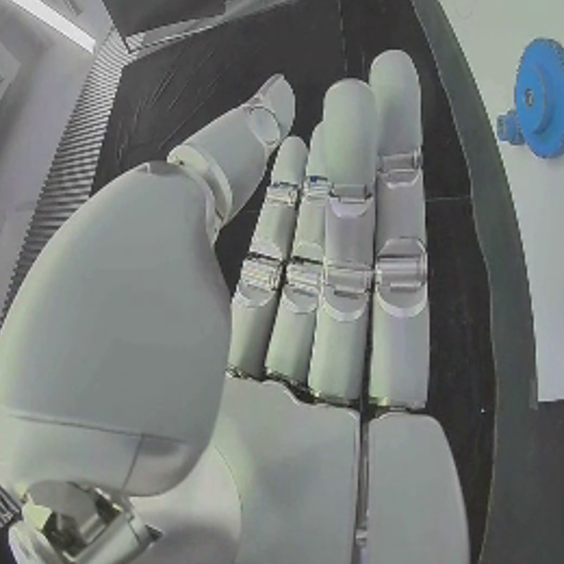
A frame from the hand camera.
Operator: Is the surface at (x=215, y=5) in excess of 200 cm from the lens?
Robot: no
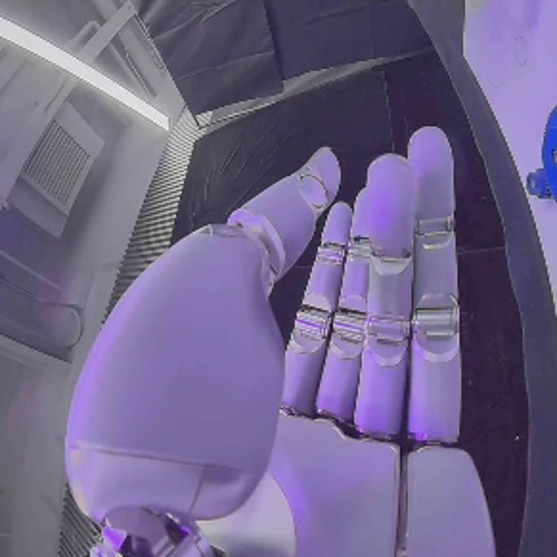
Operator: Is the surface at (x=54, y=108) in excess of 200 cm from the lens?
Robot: no
